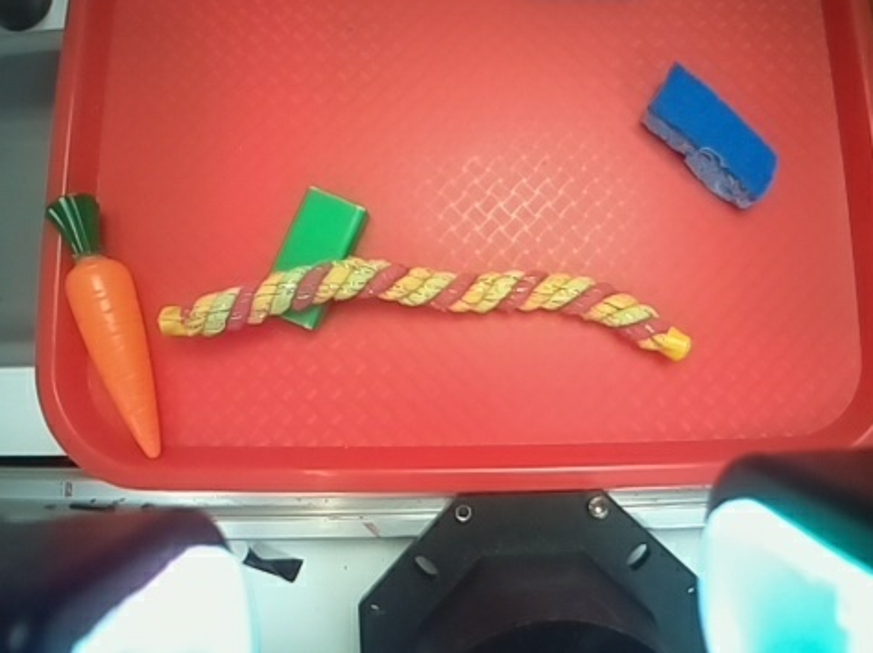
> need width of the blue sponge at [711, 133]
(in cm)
3cm
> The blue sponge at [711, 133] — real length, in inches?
3in
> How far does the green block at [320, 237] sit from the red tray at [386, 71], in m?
0.09m
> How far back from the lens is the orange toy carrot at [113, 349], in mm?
263mm
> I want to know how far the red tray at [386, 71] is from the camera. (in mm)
297mm
